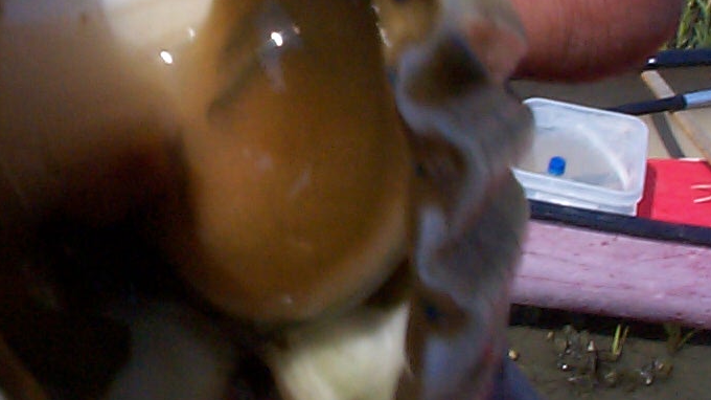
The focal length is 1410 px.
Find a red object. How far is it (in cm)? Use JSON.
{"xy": [684, 193], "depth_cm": 362.5}
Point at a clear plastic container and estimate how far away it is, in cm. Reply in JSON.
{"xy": [585, 157], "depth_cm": 359.8}
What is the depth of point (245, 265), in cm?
163.7
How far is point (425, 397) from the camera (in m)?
1.455
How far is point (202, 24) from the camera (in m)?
1.668
